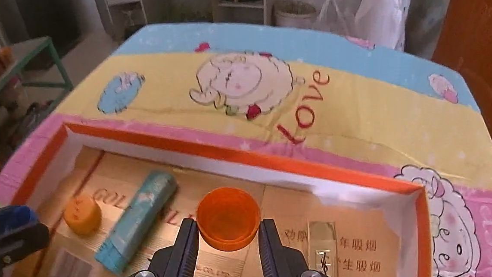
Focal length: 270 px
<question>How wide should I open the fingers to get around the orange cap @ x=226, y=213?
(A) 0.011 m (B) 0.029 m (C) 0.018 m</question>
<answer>(B)</answer>
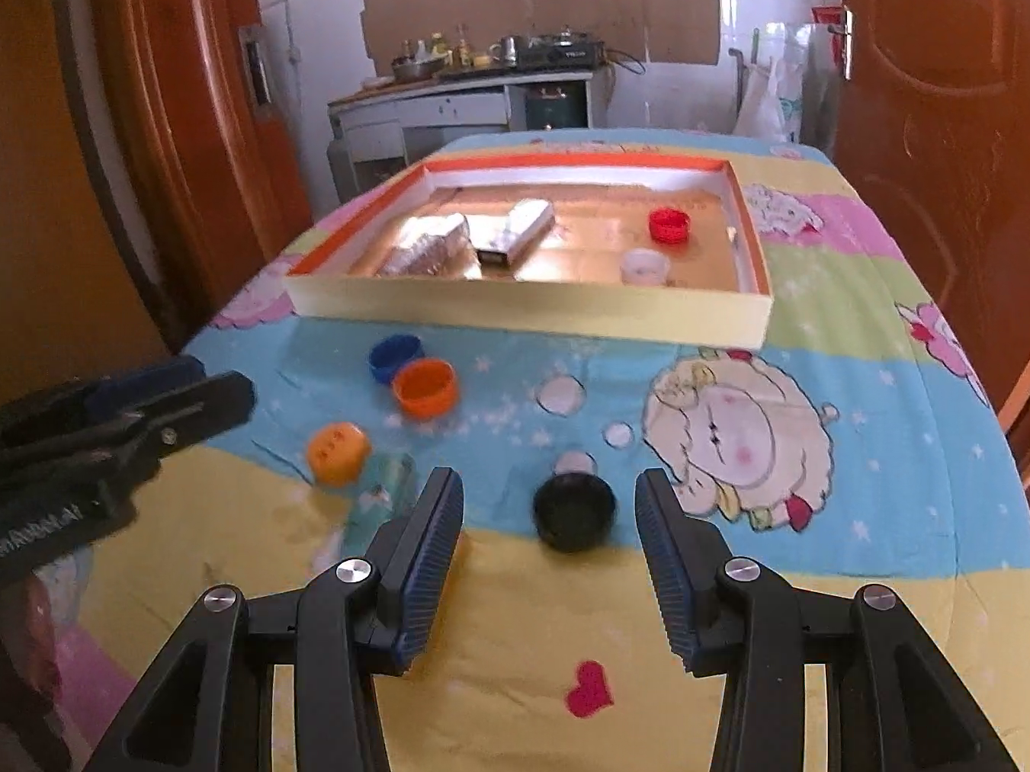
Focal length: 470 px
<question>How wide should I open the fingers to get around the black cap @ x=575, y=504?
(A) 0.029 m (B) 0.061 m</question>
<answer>(A)</answer>
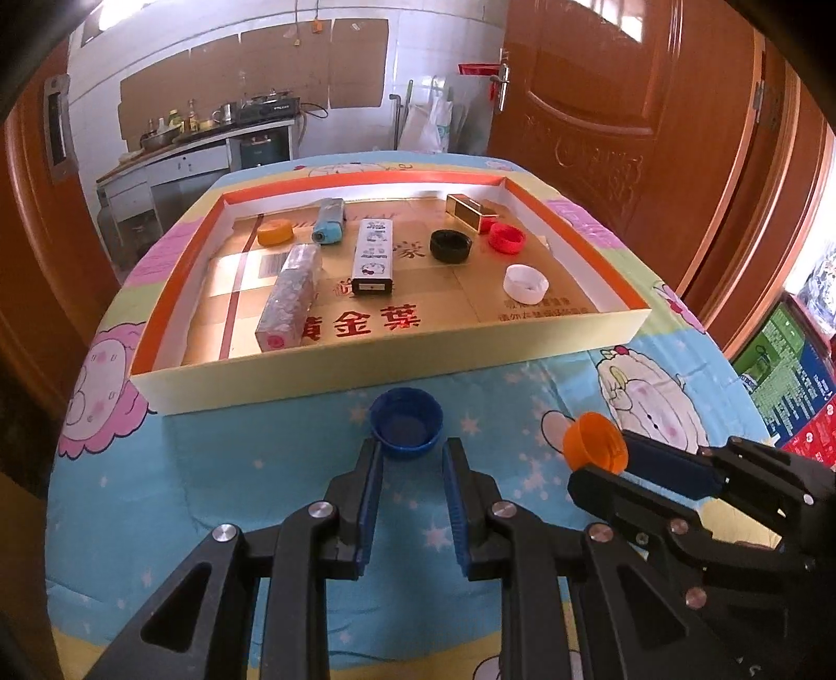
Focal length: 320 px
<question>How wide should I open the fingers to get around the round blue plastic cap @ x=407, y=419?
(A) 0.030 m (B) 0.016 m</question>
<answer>(A)</answer>
